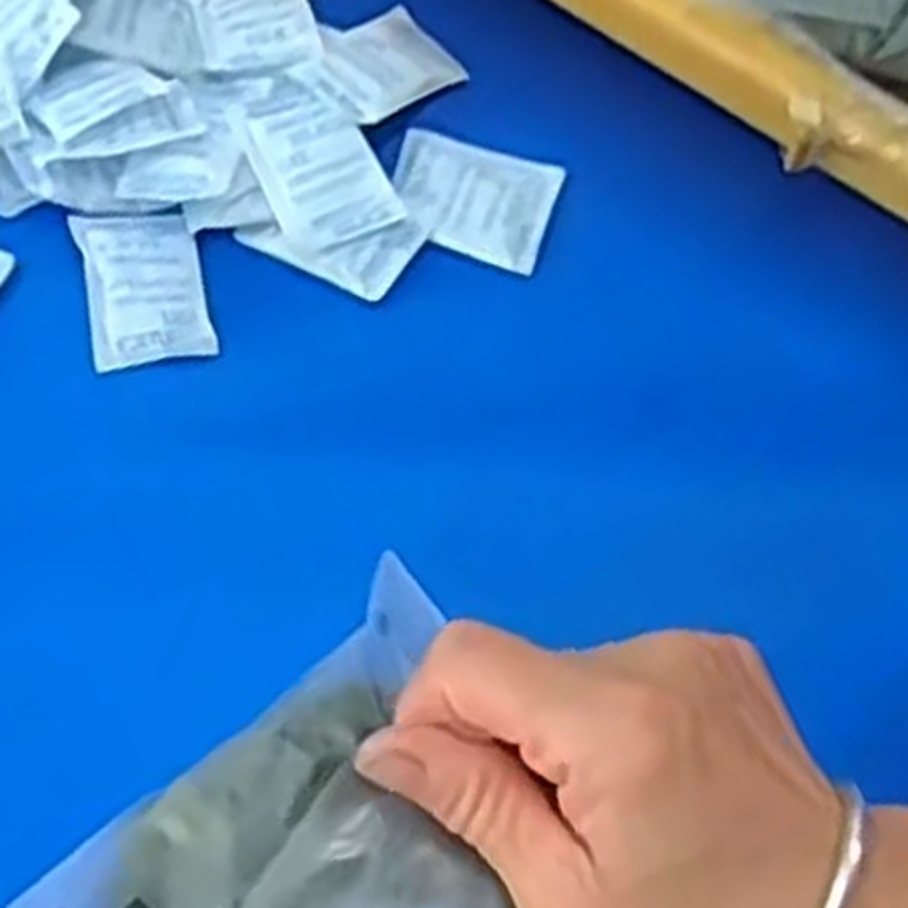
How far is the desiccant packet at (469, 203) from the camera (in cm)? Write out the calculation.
Edge pixels: (392, 174), (552, 219)
Physical size ~ 4.6 cm
Apparent size = sqrt((552 - 392)**2 + (219 - 174)**2) = 166 px
Focal length ~ 1450 px
Depth = focal length * physical size / apparent size = 1450 * 4.6 / 166 = 40.2 cm
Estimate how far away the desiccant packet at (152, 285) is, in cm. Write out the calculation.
Edge pixels: (132, 216), (158, 365)
Physical size ~ 4.0 cm
Apparent size = sqrt((158 - 132)**2 + (365 - 216)**2) = 151 px
Depth = focal length * physical size / apparent size = 1450 * 4.0 / 151 = 38.4 cm
